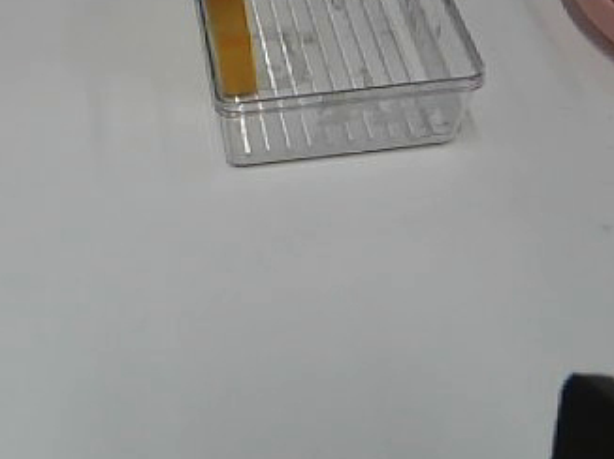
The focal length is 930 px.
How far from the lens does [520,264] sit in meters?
0.453

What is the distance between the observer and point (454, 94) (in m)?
0.475

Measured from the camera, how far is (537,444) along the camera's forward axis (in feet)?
1.295

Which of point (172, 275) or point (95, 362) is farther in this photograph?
point (172, 275)

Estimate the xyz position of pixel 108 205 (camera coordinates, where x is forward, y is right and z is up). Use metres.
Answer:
(0.461, -0.100, 0.012)

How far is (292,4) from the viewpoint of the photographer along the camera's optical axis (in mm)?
569

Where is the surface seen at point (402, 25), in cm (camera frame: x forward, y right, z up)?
(55.8, 5.6, 12.1)

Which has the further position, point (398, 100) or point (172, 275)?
point (398, 100)

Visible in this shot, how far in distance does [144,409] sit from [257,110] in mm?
158

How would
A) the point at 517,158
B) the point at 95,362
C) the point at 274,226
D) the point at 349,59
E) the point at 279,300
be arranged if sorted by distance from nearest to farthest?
1. the point at 95,362
2. the point at 279,300
3. the point at 274,226
4. the point at 517,158
5. the point at 349,59

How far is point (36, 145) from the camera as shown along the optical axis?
48.5cm

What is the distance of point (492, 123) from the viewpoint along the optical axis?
51.2cm

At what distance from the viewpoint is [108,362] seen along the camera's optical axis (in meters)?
0.405

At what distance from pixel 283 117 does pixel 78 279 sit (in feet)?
0.428

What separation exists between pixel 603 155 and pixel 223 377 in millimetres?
235

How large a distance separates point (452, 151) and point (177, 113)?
0.487ft

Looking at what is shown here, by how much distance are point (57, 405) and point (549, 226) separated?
248 mm

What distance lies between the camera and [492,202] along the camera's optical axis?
0.477 meters

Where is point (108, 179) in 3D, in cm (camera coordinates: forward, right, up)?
(47.2, -10.3, 2.6)

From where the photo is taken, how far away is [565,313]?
1.435 ft

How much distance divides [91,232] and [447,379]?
18.1cm

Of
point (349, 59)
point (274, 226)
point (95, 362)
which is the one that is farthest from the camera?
point (349, 59)

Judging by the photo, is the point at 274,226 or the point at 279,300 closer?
the point at 279,300
